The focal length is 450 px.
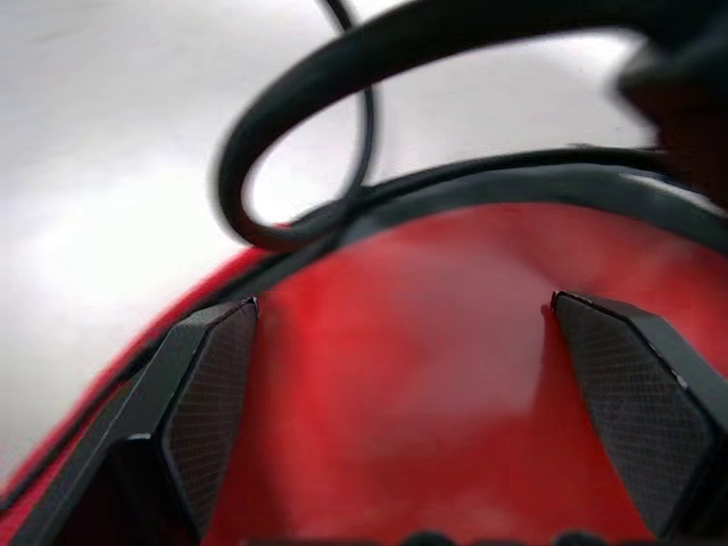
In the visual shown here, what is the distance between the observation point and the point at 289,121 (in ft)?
0.208

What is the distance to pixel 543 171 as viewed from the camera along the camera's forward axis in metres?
0.118

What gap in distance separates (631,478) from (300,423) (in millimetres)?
60

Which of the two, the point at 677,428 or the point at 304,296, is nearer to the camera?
the point at 677,428

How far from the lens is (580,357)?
0.088 meters

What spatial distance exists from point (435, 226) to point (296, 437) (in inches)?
2.34

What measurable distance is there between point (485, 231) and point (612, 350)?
43 millimetres

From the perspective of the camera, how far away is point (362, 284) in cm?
10.5

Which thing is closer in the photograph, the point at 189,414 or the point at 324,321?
the point at 189,414

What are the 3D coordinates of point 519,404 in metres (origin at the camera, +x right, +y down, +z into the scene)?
(0.034, 0.027, 0.092)

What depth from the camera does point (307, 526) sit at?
0.274 feet

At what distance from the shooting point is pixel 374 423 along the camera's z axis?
9.1 centimetres

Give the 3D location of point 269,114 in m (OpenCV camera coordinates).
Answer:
(-0.013, -0.023, 0.064)

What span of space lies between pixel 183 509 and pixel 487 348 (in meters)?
0.067

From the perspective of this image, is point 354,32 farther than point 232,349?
No

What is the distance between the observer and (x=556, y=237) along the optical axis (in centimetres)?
11.2

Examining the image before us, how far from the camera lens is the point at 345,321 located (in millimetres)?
101
